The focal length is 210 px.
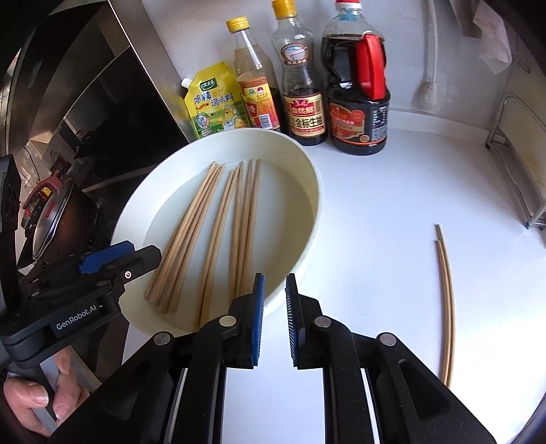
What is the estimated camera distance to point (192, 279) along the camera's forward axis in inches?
9.32

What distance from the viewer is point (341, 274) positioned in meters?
0.223

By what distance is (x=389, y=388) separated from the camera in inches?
1.73

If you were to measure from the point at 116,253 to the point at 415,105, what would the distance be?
0.502 meters

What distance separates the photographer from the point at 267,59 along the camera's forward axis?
0.240m

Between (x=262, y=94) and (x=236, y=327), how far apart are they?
0.323 metres

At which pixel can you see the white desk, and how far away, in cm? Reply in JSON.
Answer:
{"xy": [375, 222], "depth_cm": 24.4}

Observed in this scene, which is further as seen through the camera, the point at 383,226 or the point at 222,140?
the point at 222,140

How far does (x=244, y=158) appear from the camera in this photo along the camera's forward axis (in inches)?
12.51

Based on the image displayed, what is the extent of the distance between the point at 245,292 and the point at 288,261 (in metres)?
0.056

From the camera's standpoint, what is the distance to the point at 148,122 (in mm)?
331

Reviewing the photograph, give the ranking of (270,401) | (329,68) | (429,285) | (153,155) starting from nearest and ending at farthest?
(270,401) → (429,285) → (329,68) → (153,155)

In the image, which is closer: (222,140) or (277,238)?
(277,238)

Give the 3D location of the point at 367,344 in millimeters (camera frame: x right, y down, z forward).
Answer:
(37, 44, 68)

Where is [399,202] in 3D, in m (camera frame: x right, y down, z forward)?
(0.171, -0.042, 0.249)

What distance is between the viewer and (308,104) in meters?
0.272

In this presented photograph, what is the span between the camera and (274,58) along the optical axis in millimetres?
242

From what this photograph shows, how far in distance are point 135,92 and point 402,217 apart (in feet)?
1.623
